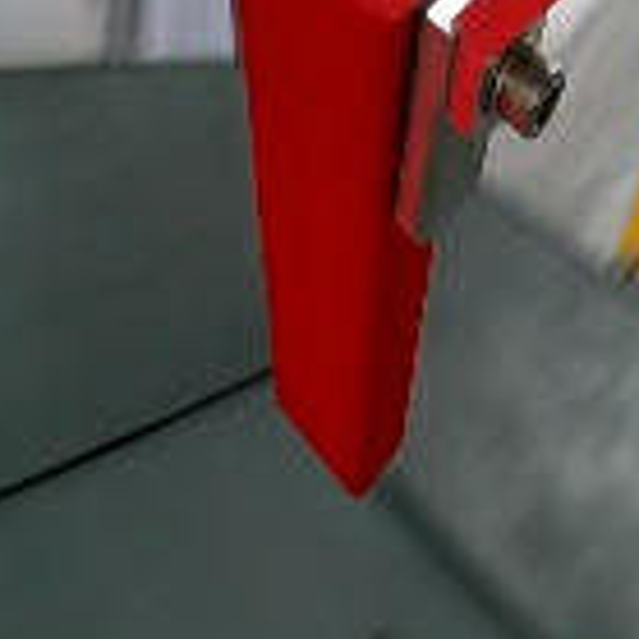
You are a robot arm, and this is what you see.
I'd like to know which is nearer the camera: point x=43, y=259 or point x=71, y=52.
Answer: Point x=43, y=259.
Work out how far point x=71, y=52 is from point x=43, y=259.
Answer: About 0.687 meters apart.
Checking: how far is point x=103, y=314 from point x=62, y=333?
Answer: 0.033 meters or so.
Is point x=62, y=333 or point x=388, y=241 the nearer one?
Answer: Point x=388, y=241 is in front.
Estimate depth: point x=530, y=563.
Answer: Roughly 0.512 meters from the viewpoint.
